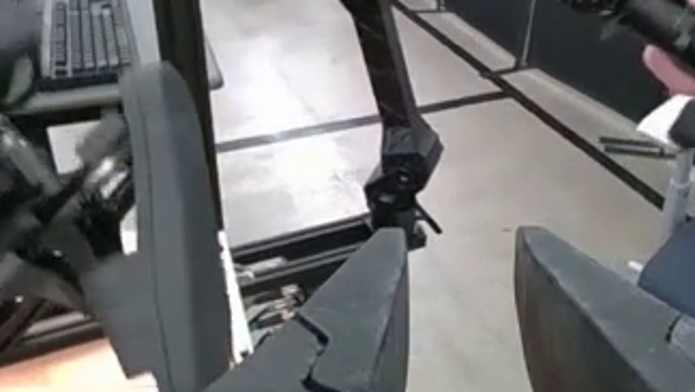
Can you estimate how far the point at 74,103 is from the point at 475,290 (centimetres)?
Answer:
135.5 centimetres
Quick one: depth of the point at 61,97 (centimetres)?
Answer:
I'd estimate 112.0 centimetres.
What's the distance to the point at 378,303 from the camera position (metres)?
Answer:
Close to 0.078 metres.
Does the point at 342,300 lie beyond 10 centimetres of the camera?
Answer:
no
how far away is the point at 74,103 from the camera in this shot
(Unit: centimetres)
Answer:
It's 112.0 centimetres away.
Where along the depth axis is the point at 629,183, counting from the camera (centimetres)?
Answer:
Looks like 259.9 centimetres.
